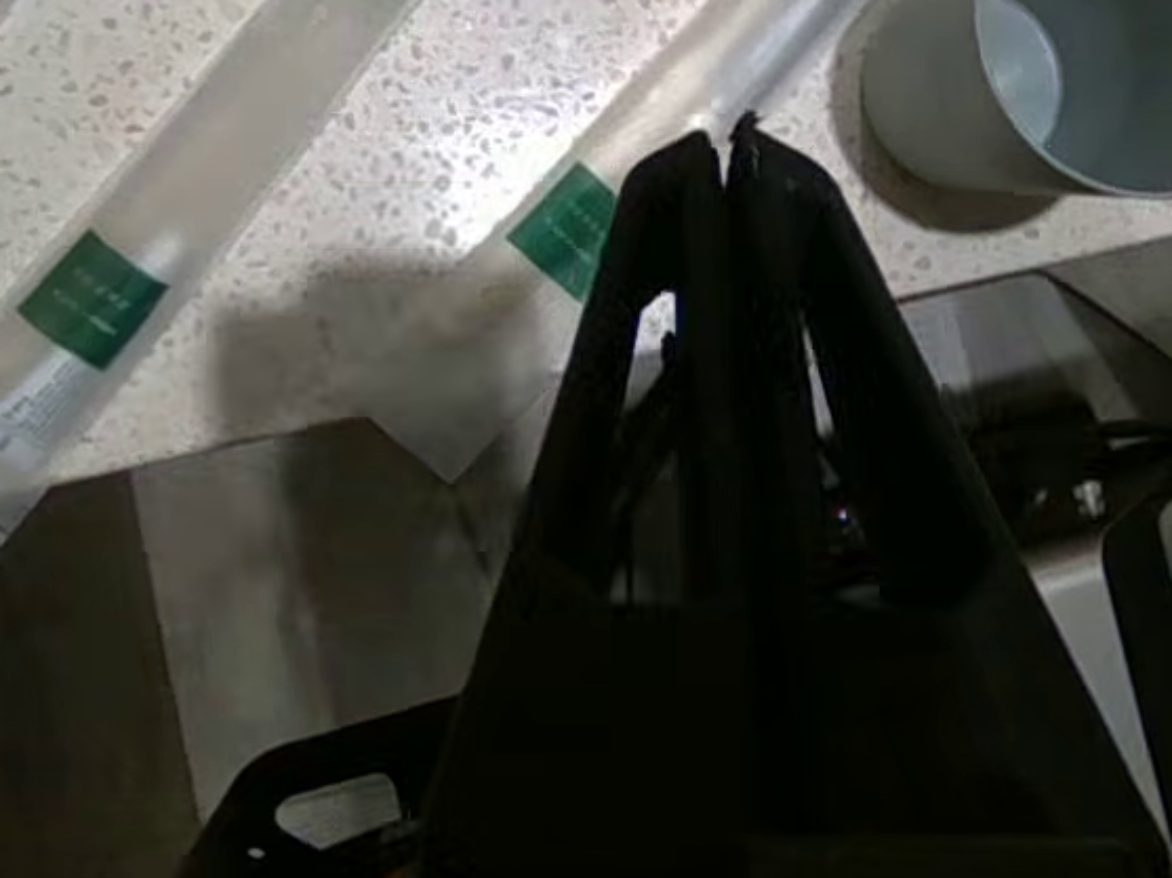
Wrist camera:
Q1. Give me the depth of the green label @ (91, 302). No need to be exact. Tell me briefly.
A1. 35 centimeters.

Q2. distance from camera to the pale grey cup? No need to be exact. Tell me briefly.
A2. 37 centimeters.

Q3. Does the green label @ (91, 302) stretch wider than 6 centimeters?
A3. nope

